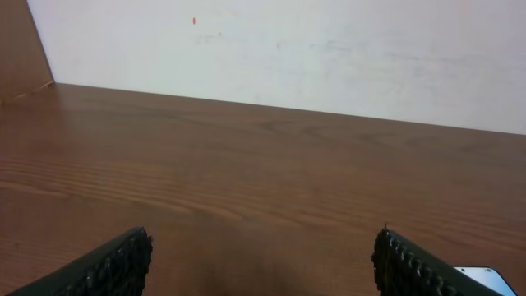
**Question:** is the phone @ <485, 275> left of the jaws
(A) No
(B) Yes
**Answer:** A

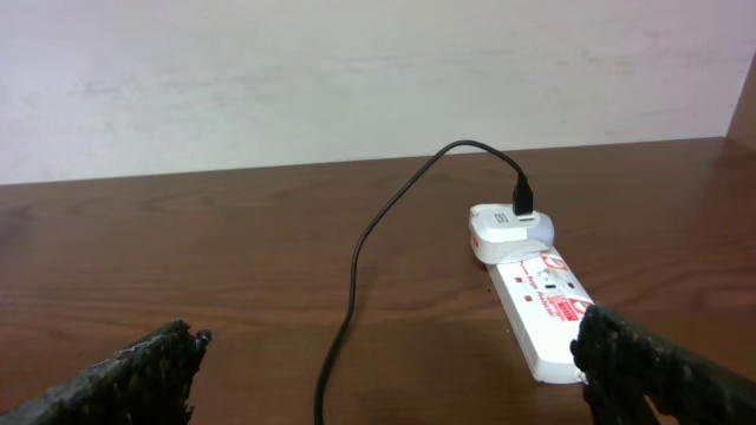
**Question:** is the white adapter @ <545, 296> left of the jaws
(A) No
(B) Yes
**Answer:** A

